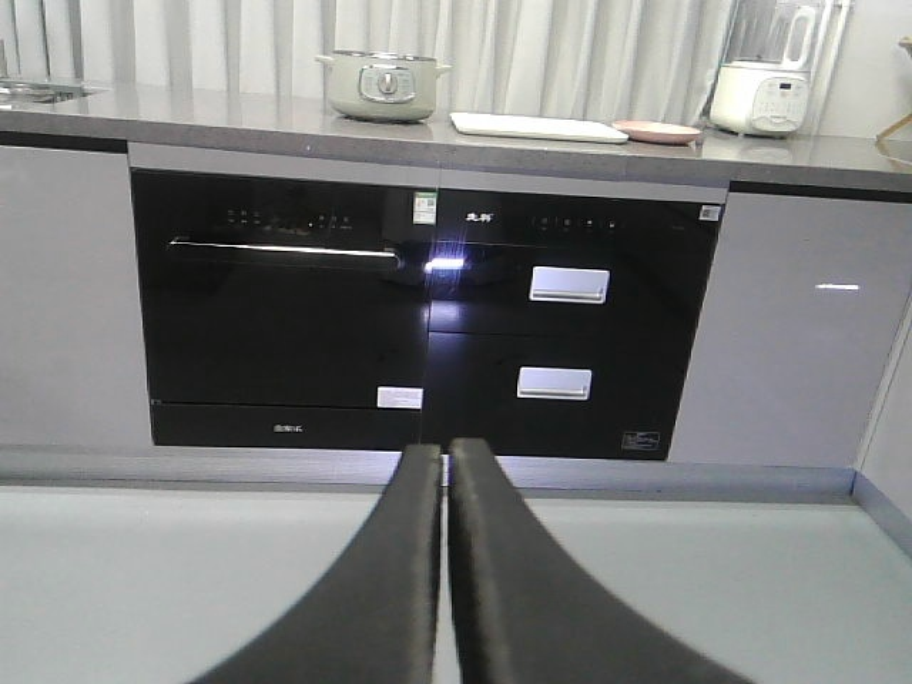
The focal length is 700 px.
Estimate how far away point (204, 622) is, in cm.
125.7
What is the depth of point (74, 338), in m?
1.45
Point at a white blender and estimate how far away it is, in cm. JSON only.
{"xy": [761, 96], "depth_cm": 175.8}
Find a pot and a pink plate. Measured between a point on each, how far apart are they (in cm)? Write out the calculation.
Pot: at (378, 86), depth ≈ 147.4 cm
Pink plate: at (650, 131), depth ≈ 153.4 cm
Gap across the image ≈ 59.1 cm
Depth gap = 153.4 − 147.4 = 6.0 cm
Straight-line distance = √(gap across the image² + depth gap²) = √(59.1² + 6.0²) = 59.4 cm
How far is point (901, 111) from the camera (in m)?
2.00
